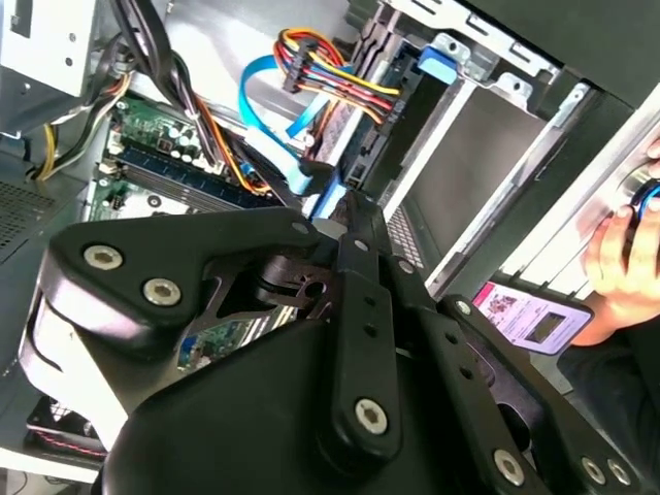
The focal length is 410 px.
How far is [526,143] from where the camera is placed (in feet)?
0.724

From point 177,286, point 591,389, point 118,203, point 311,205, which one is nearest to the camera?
point 177,286

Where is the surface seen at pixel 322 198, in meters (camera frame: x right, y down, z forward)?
(-0.004, -0.025, 0.221)

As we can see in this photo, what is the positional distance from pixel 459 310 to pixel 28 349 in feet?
0.348

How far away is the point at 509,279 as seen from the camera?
0.447 m

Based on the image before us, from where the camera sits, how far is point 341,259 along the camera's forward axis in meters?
0.117

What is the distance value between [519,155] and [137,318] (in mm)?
217

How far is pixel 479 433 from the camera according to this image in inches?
2.82

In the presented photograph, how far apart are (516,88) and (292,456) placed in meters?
0.182

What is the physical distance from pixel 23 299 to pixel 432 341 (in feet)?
1.129

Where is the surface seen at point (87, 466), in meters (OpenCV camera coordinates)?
(-0.187, 0.173, 0.313)

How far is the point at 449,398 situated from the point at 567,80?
0.157 meters

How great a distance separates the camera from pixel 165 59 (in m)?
0.215

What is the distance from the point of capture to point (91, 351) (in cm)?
6.8

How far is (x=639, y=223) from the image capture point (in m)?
0.375

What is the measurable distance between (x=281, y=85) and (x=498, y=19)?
0.208 meters

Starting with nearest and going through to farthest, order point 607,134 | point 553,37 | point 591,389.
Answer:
point 553,37, point 607,134, point 591,389

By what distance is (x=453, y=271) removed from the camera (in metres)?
0.225

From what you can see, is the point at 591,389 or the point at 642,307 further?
the point at 591,389

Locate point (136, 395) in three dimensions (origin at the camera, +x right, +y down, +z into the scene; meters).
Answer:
(-0.032, 0.025, 0.067)

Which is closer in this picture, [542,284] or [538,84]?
[538,84]

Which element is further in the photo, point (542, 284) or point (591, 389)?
point (591, 389)

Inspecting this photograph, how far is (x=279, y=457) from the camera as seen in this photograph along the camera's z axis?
6.1 cm
